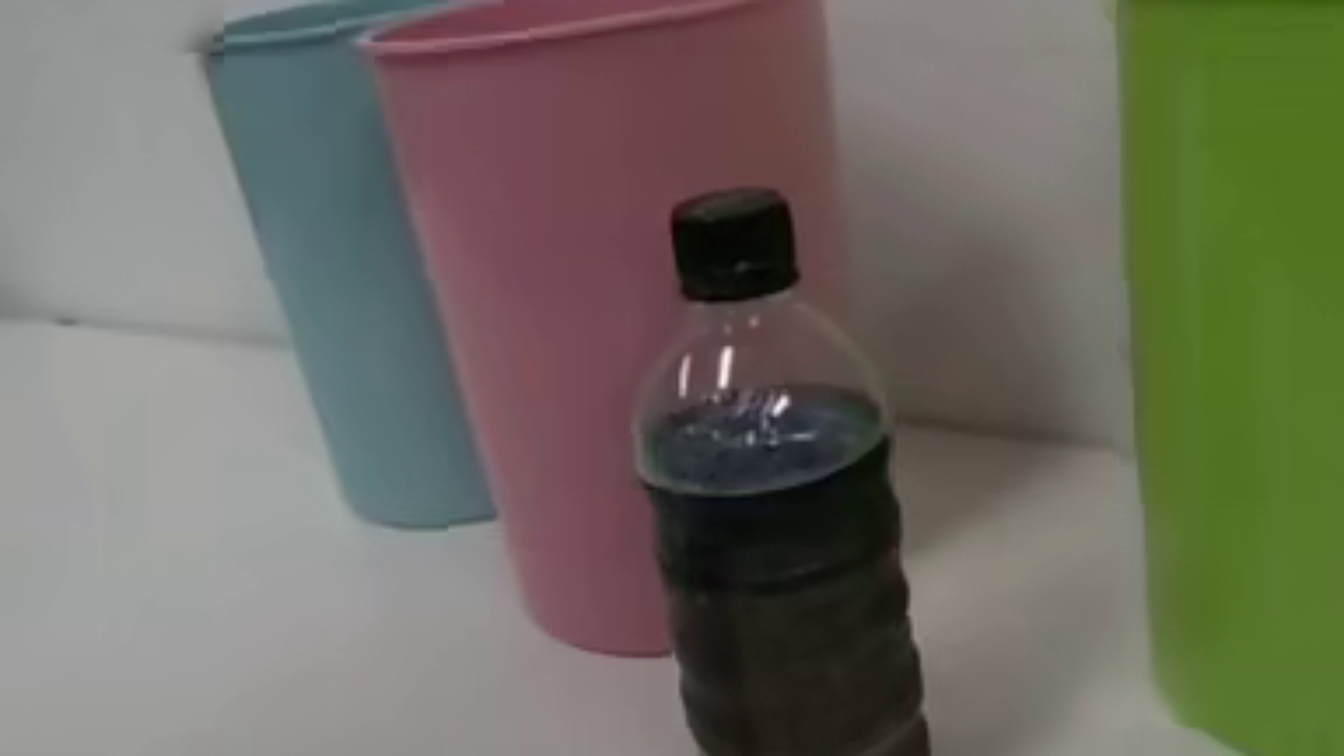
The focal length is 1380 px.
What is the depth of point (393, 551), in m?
0.616
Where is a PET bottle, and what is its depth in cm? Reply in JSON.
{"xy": [785, 540], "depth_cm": 34.7}
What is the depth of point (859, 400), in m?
0.354
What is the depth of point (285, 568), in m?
0.611
